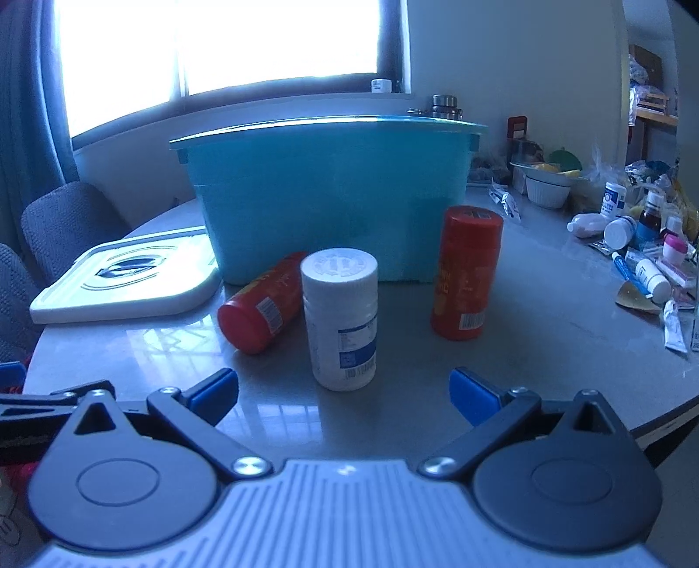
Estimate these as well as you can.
> Find a white pill bottle and give the pixel.
<341, 315>
> How far back from the teal storage bin at <315, 192> is pixel <542, 81> along the optical axis in millimetres?
390
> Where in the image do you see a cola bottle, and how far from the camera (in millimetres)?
Not in this picture
> Compute the depth of the orange bottle at <261, 310> in camera coordinates. (in millimetres)
245
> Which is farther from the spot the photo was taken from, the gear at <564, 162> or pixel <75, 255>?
No gear in view
